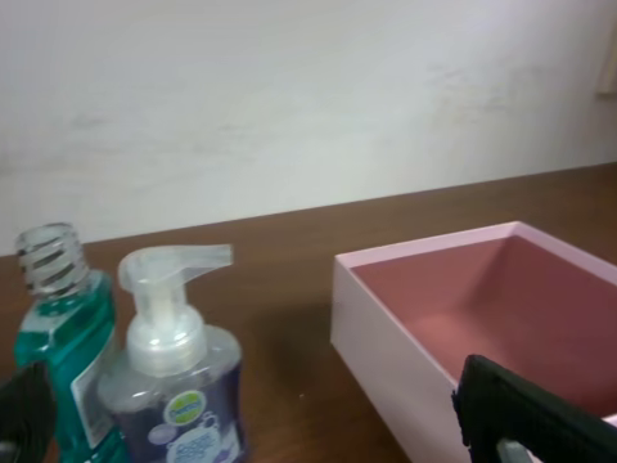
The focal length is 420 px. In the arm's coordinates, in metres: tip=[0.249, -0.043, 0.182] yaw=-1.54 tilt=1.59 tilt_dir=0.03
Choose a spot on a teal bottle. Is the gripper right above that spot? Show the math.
Teal bottle: pixel (58, 347)
Where the gripper would land: below the image
Offset right in the image ≈ -0.109 m
Offset up in the image ≈ 0.099 m
Image right, in the arm's axes = (cos(yaw), sin(yaw)) = (cos(-1.54), sin(-1.54)) = (0.031, -1.000)
Image up, in the arm's axes = (-sin(yaw), cos(yaw)) = (1.000, 0.031)
Move = offset right * image right + offset up * image up = -0.109 * (0.031, -1.000) + 0.099 * (1.000, 0.031) = (0.096, 0.112) m
Goal = tip + move = (0.249, -0.043) + (0.096, 0.112) = (0.345, 0.069) m
Length of the move = sqrt(0.096^2 + 0.112^2) = 0.148 m
Lined up (within 0.02 m)? 0.148 >= 0.02, so no
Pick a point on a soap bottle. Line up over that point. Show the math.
Soap bottle: pixel (169, 385)
Where the gripper would land: below the image
Offset right in the image ≈ -0.051 m
Offset up in the image ≈ 0.093 m
Image right, in the arm's axes = (cos(yaw), sin(yaw)) = (cos(-1.54), sin(-1.54)) = (0.031, -1.000)
Image up, in the arm's axes = (-sin(yaw), cos(yaw)) = (1.000, 0.031)
Move = offset right * image right + offset up * image up = -0.051 * (0.031, -1.000) + 0.093 * (1.000, 0.031) = (0.091, 0.054) m
Goal = tip + move = (0.249, -0.043) + (0.091, 0.054) = (0.340, 0.011) m
Length of the move = sqrt(0.091^2 + 0.054^2) = 0.106 m
Lined up before moving (within 0.02 m)? 0.106 >= 0.02, so no
